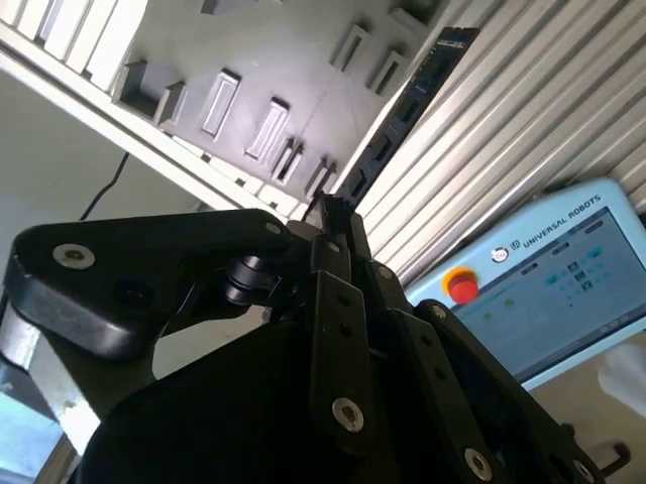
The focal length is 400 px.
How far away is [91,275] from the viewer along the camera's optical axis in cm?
6.9

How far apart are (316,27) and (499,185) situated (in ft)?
0.754

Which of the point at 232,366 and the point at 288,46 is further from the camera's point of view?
the point at 288,46

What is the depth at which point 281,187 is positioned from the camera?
38.6 centimetres

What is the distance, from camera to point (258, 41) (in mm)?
326

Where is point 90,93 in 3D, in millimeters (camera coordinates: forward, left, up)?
(350, 205, 131)

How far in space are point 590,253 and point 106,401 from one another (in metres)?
0.465

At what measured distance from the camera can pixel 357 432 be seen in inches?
2.41

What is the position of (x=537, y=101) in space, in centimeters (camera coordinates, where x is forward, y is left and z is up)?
(36.1, -19.6, 12.8)

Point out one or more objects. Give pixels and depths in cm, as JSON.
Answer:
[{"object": "teach pendant", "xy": [545, 283], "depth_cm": 42.4}]

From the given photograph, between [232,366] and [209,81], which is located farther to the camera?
[209,81]

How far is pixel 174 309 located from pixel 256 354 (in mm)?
18

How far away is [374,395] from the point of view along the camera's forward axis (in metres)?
0.073

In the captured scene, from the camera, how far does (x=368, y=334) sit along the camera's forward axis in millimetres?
106

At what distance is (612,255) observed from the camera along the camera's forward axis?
40.9 centimetres

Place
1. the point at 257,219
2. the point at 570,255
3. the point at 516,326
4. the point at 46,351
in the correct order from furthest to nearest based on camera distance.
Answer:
the point at 516,326 → the point at 570,255 → the point at 257,219 → the point at 46,351

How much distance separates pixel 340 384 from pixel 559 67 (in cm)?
39.0

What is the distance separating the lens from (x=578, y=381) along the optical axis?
5.615ft
